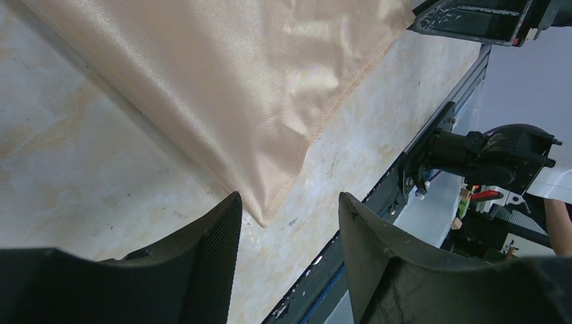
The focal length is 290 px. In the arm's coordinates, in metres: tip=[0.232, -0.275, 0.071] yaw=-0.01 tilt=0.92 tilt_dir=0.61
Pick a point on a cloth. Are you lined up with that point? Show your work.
Cloth: pixel (239, 71)
Spot straight below the gripper: (230, 172)
Offset right in the image ~ 0.014 m
Offset up in the image ~ 0.059 m
Image right, in the arm's axes = (cos(yaw), sin(yaw)) = (cos(-0.01), sin(-0.01)) = (1.000, -0.010)
Image up, in the arm's axes = (-sin(yaw), cos(yaw)) = (0.010, 1.000)
Move = offset right * image right + offset up * image up = 0.014 * (1.000, -0.010) + 0.059 * (0.010, 1.000) = (0.015, 0.059) m
New position = tip + move = (0.232, -0.275) + (0.015, 0.059) = (0.247, -0.216) m
Length of the move = sqrt(0.015**2 + 0.059**2) = 0.061 m
Lined up (within 0.02 m)? 0.061 >= 0.02, so no
